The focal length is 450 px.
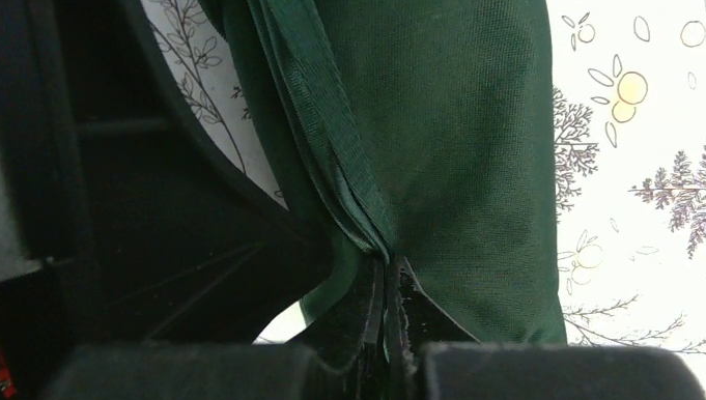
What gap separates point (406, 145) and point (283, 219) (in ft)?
0.147

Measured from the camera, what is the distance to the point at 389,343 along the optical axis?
0.079 metres

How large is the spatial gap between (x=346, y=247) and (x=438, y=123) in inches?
1.90

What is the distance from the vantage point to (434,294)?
0.147 m

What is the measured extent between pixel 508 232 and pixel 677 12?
0.087 metres

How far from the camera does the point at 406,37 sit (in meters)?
0.130

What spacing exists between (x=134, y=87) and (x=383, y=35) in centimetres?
7.7

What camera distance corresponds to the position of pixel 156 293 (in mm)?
91

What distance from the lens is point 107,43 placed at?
6.9 centimetres

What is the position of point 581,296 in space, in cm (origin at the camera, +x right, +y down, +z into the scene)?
(8.6, 3.7, 16.2)

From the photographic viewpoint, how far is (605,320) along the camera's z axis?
16.6cm

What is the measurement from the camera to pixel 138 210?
8.4 centimetres

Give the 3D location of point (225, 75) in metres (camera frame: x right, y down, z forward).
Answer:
(-0.037, -0.037, 0.137)

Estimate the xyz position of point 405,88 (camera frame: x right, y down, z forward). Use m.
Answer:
(0.016, -0.033, 0.133)

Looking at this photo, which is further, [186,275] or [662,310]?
[662,310]

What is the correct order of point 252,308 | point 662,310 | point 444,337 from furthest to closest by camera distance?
point 662,310 > point 252,308 > point 444,337

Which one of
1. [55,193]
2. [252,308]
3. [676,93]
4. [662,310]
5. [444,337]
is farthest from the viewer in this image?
[662,310]

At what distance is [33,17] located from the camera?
49 mm

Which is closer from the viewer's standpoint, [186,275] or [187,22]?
[186,275]

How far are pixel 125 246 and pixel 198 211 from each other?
0.053ft

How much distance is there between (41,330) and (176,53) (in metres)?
0.092

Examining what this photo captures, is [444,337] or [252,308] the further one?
[252,308]

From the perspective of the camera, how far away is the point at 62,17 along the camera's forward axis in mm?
66
